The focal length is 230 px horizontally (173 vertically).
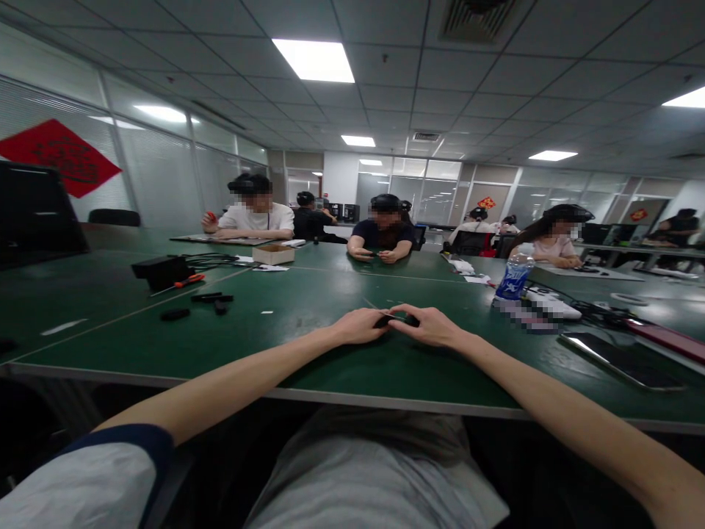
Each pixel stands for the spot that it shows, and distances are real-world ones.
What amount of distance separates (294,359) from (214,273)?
0.600m

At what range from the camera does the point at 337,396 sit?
30.1cm

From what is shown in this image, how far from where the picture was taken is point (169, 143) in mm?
3890

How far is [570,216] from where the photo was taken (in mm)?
1176

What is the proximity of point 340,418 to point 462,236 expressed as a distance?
8.424 feet

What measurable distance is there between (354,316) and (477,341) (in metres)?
0.209

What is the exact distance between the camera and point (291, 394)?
0.994 ft

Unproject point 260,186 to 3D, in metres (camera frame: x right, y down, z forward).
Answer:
(-0.541, -0.624, 1.466)

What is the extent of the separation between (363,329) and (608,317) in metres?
0.688

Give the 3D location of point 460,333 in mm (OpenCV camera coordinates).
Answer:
(181, 154, 358)

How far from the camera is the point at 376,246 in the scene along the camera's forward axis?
1.397m

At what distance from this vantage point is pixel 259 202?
1.516 metres

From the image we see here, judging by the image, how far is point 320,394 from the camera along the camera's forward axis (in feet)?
0.997

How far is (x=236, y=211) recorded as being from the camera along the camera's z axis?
1706 millimetres

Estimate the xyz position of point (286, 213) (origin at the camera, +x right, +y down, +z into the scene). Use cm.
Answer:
(-42.8, -45.4, 159.4)

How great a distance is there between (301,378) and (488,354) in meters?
0.274

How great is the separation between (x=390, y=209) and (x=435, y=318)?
96.4 centimetres

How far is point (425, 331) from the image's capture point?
371 millimetres
